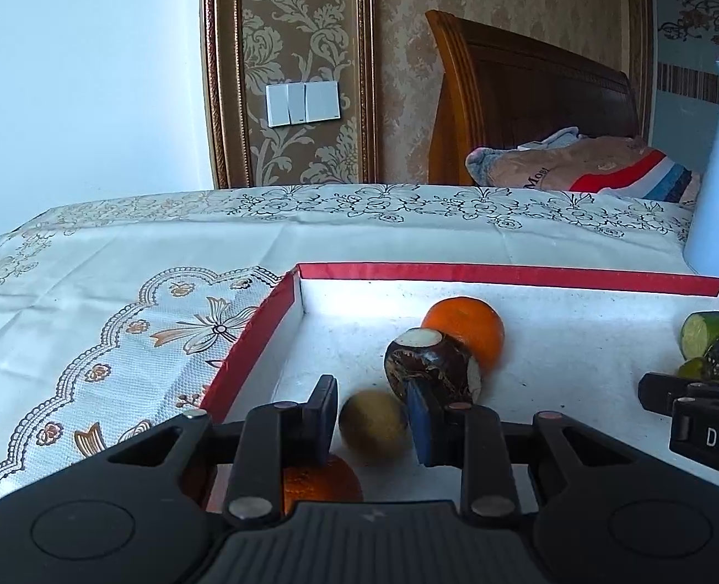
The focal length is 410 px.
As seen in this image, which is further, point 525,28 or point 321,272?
point 525,28

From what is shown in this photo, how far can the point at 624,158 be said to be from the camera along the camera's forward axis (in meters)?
1.210

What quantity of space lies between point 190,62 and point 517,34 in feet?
3.623

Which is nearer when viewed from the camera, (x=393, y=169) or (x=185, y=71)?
(x=185, y=71)

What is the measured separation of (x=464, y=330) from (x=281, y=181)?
753 mm

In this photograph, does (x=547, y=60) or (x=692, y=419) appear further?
(x=547, y=60)

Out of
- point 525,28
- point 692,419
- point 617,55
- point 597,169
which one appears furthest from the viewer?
point 617,55

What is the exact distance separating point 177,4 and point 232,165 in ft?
1.178

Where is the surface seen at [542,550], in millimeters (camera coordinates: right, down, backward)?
(26, 38, -47)

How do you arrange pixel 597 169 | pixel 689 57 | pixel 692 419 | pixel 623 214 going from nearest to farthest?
pixel 692 419
pixel 623 214
pixel 597 169
pixel 689 57

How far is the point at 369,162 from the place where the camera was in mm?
986

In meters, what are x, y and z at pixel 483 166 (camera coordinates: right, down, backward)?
(0.327, -0.332, -1.027)

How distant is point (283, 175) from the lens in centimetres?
86.0

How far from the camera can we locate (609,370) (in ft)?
0.646

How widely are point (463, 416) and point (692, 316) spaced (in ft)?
0.661

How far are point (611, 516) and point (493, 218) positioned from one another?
1.285 ft

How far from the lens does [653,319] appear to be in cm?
22.7

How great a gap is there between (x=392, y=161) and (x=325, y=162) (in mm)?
250

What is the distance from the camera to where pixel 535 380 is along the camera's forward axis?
19.7 cm

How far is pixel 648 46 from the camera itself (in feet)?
6.893

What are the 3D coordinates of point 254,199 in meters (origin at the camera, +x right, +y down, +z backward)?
(-0.131, -0.114, -0.493)

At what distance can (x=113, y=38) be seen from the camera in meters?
0.570

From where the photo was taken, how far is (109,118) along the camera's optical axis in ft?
2.106
